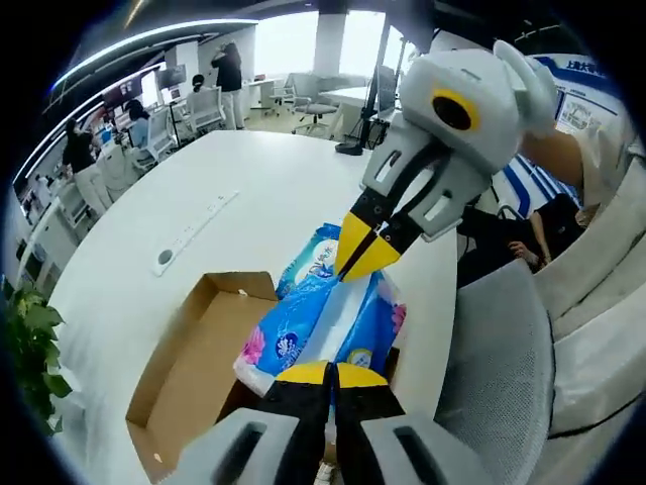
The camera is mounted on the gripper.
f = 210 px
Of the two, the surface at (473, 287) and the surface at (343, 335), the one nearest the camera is the surface at (343, 335).
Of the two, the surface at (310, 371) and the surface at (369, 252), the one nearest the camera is the surface at (310, 371).
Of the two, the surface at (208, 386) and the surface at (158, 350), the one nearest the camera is the surface at (208, 386).
